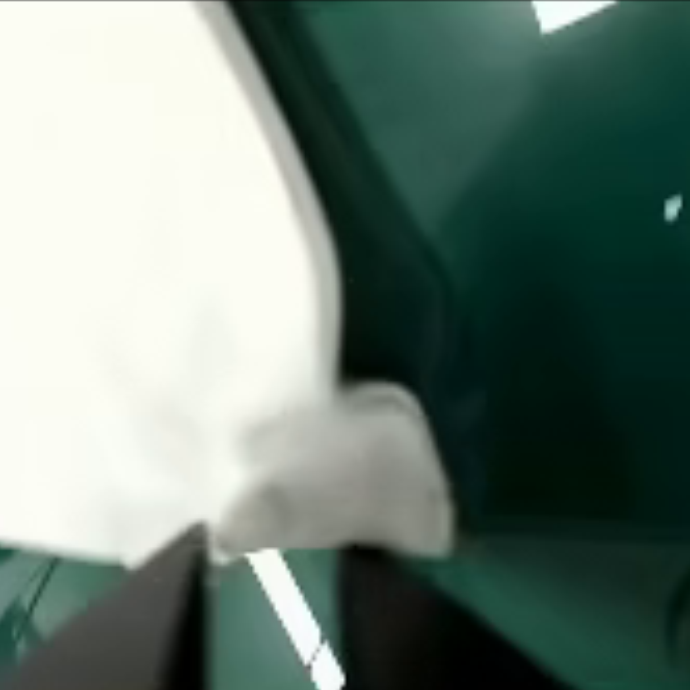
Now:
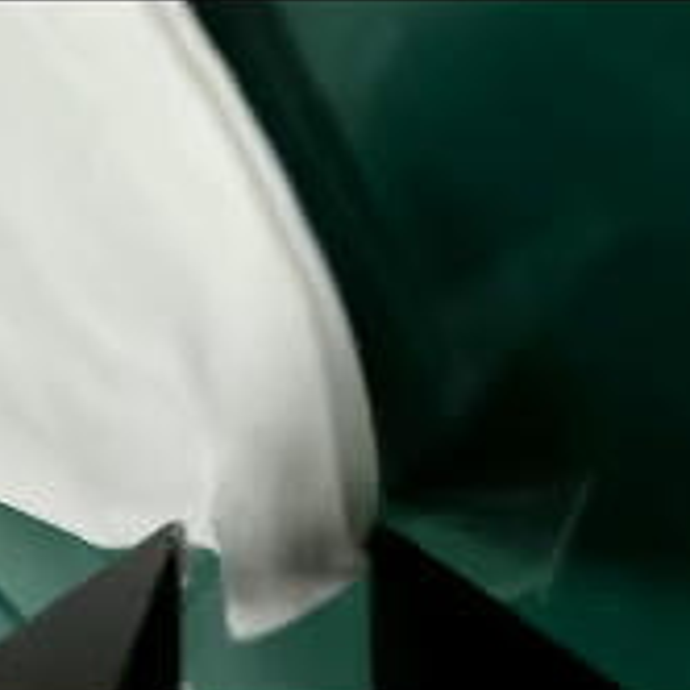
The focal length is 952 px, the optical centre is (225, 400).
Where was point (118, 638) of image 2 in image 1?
on the gripper
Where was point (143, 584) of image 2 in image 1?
on the gripper
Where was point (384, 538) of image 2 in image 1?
on the gripper
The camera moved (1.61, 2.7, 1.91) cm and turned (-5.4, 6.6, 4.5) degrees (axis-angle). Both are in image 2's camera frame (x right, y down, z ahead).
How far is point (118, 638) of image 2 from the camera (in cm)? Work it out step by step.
Match in image 1: it moves with the camera, so can't triangulate
Depth by eye ≈ 12.1 cm
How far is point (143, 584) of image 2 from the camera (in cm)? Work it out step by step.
Match in image 1: it moves with the camera, so can't triangulate
Depth by eye ≈ 13.8 cm
